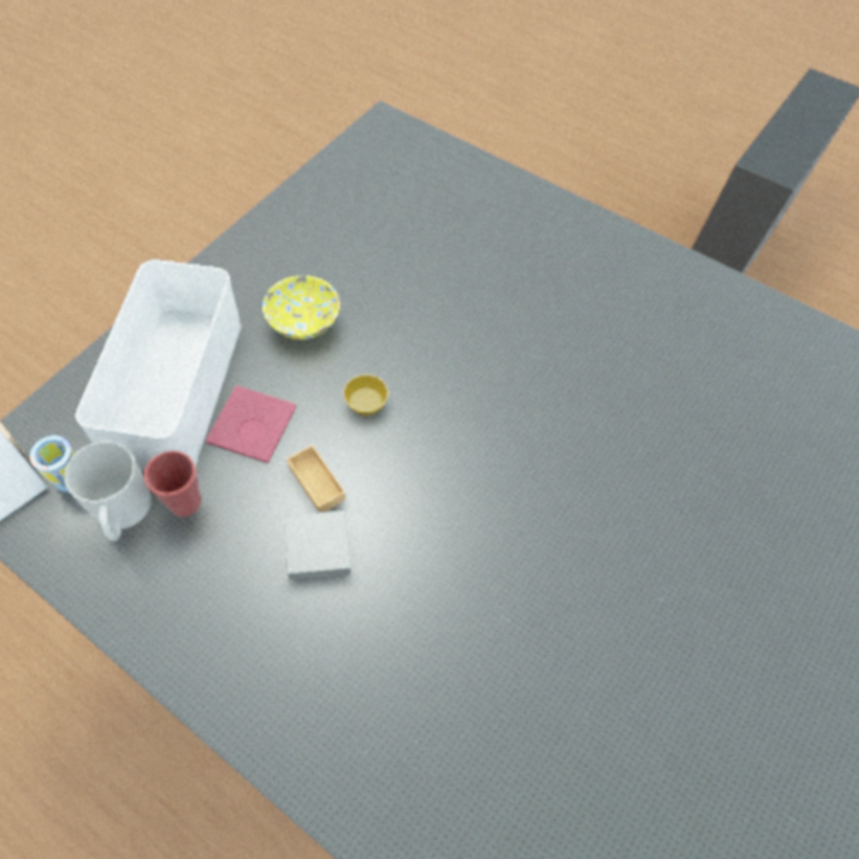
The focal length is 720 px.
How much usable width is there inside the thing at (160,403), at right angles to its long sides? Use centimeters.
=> 14 cm
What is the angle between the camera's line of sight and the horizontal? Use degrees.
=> 58 degrees
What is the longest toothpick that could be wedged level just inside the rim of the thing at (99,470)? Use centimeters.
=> 9 cm
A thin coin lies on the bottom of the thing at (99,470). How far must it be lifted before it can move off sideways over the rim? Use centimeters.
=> 9 cm
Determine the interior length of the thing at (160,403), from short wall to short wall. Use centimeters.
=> 31 cm
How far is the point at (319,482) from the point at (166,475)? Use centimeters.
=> 22 cm
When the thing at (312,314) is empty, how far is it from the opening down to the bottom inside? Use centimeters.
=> 4 cm
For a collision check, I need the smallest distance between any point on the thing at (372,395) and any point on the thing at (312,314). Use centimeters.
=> 10 cm
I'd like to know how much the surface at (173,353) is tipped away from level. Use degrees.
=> 0 degrees
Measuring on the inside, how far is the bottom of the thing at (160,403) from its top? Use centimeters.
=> 11 cm
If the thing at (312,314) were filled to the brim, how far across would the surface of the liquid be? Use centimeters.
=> 12 cm
